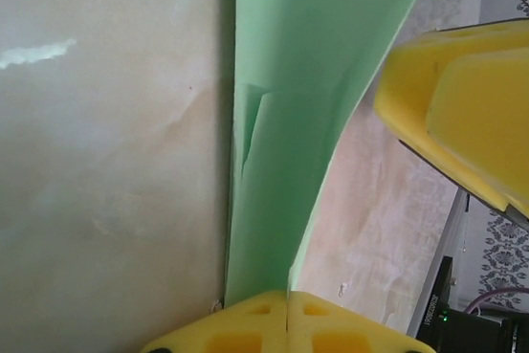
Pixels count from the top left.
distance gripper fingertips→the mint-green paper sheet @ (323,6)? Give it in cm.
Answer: 7.1 cm.
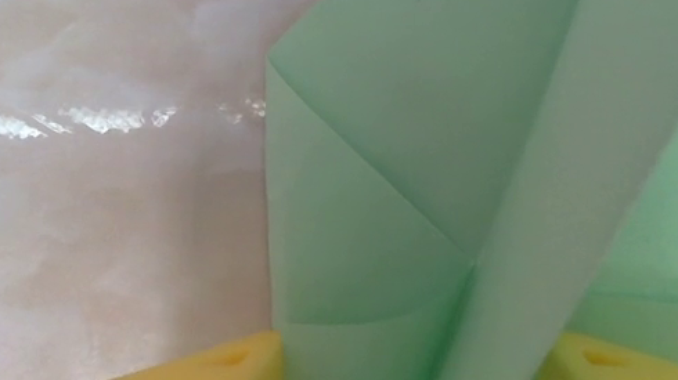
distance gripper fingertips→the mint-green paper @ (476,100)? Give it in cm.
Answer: 4.5 cm.
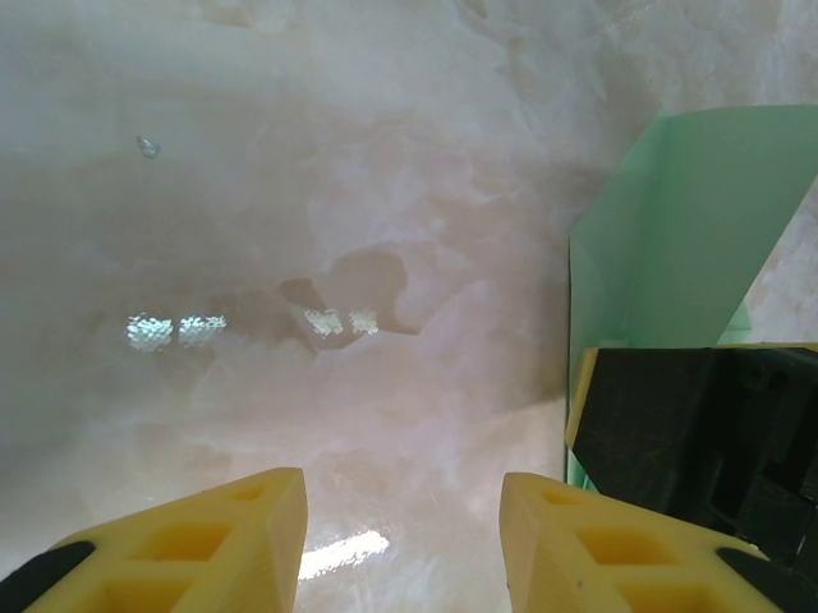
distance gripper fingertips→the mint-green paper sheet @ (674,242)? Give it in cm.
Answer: 18.0 cm.
